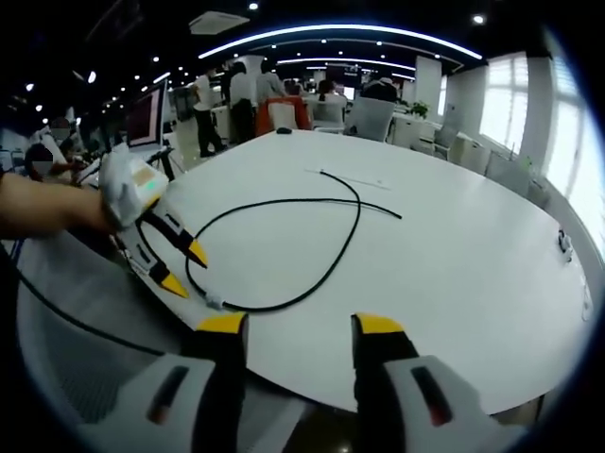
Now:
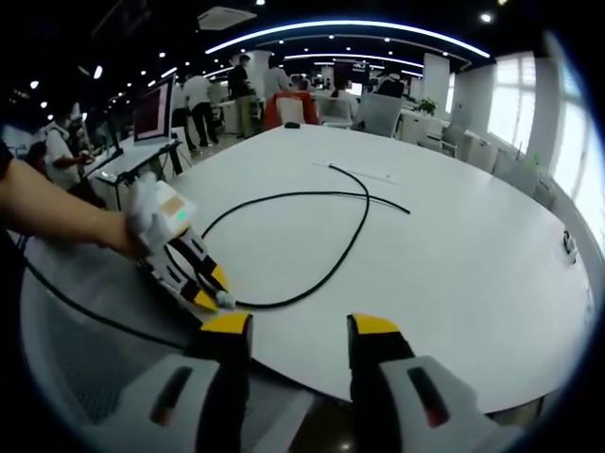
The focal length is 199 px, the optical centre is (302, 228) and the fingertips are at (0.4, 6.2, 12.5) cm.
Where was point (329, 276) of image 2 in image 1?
[322, 281]
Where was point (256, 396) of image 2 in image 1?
[250, 402]
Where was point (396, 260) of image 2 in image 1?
[389, 265]
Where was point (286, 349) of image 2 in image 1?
[280, 355]
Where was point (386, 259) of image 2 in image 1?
[379, 264]
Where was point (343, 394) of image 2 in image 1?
[339, 400]
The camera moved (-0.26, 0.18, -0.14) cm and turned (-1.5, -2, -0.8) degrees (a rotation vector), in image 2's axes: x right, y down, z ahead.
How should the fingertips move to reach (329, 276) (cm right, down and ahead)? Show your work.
Same point in image 1: (322, 281)
Lens distortion: small
Corrected for the turn = (322, 281) rotated by (1.5, 2, 0.8) degrees = (328, 276)
Parallax in x = 328 - 329 = -1 px, too small to triangulate
Estimated depth: about 31.2 cm
Right of the camera: about 4.4 cm
Down from the camera: about 7.8 cm
From the fingertips = (right, down, depth) - fingertips = (4.4, 7.8, 31.2) - (0.4, 6.2, 12.5) = (4.0, 1.6, 18.7) cm
Between the fingers? no
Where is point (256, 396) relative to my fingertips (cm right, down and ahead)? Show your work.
Same point in image 1: (250, 402)
Lens distortion: too large to triangulate
Estimated depth: about 16.2 cm
Right of the camera: about -5.2 cm
Down from the camera: about 19.3 cm
From the fingertips = (right, down, depth) - fingertips = (-5.2, 19.3, 16.2) - (0.4, 6.2, 12.5) = (-5.6, 13.1, 3.7) cm
Between the fingers? no
